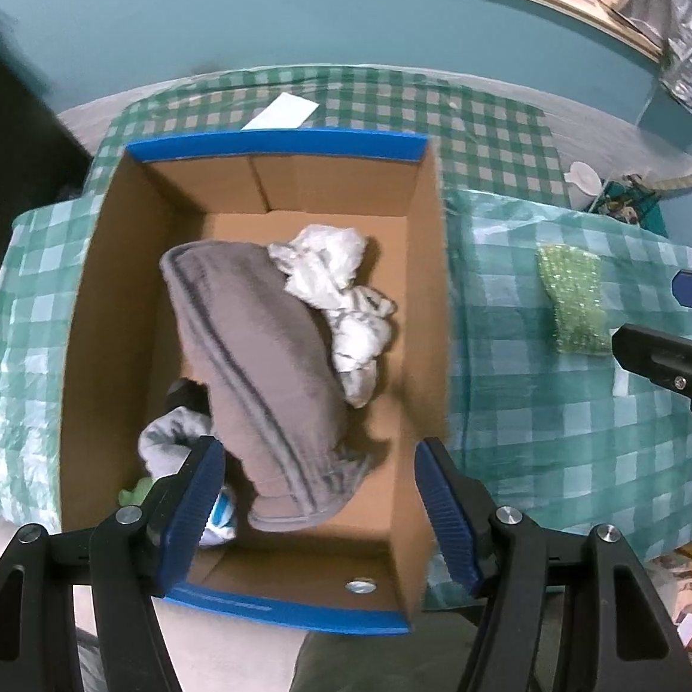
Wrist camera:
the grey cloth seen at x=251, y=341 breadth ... 9 centimetres
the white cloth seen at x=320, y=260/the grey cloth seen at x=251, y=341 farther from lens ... The white cloth
